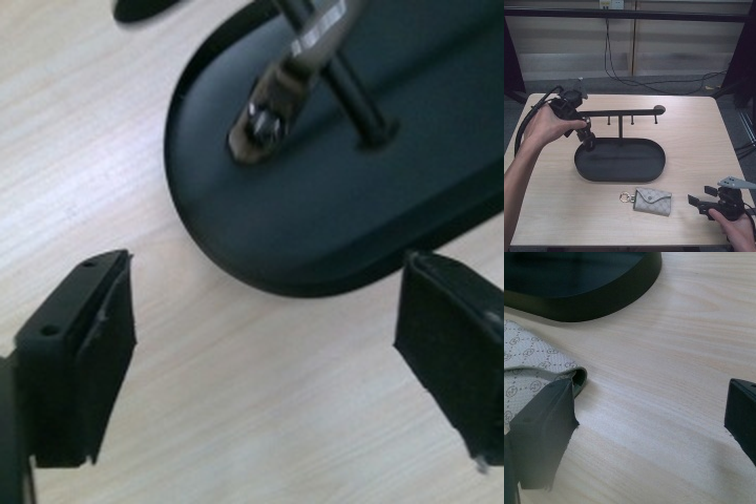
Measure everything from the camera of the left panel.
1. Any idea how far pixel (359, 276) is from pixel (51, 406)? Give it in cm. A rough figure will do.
22 cm
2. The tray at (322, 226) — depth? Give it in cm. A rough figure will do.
26 cm
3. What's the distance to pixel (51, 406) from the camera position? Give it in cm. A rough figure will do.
7 cm
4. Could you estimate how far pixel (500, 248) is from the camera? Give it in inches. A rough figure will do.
11 in
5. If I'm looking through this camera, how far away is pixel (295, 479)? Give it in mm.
288 mm
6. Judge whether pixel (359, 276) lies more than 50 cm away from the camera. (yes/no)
no
